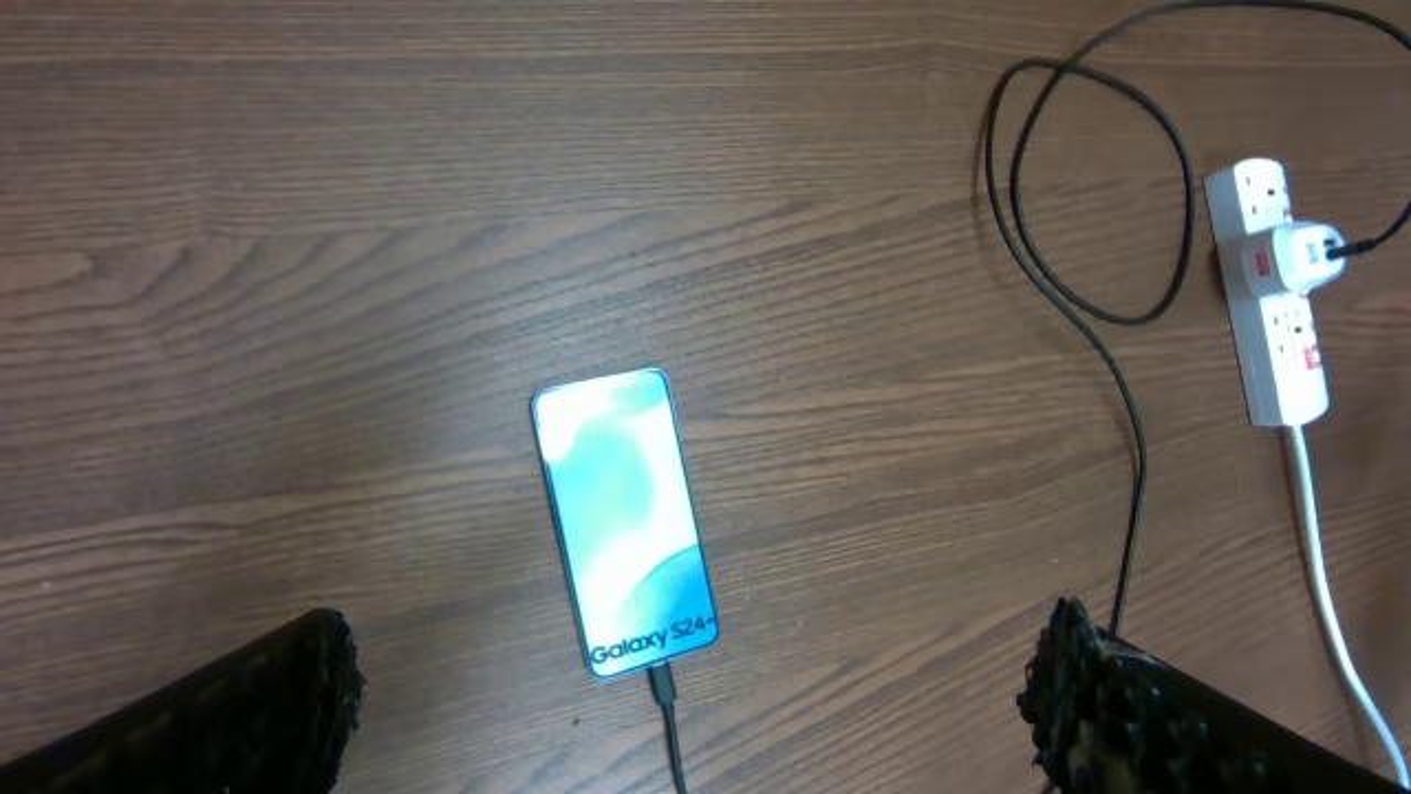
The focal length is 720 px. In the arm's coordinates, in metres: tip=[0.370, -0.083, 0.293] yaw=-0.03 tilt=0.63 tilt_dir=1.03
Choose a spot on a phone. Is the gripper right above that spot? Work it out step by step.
Phone: at (605, 417)
Where the gripper would land: (514, 507)
Gap right in the picture ≈ 0.046 m
Gap up in the picture ≈ 0.047 m
Picture right, in the arm's axes = (cos(yaw), sin(yaw)) = (cos(-0.03), sin(-0.03)) = (1.000, -0.030)
Picture up, in the arm's axes = (-sin(yaw), cos(yaw)) = (0.030, 1.000)
Move = gap right × picture right + gap up × picture up = 0.046 × (1.000, -0.030) + 0.047 × (0.030, 1.000) = (0.047, 0.046) m
New position = tip + move = (0.370, -0.083) + (0.047, 0.046) = (0.417, -0.037) m
Length of the move = √(0.047² + 0.046²) = 0.066 m
Lined up (within 0.02 m)? 0.066 ≥ 0.02, so no
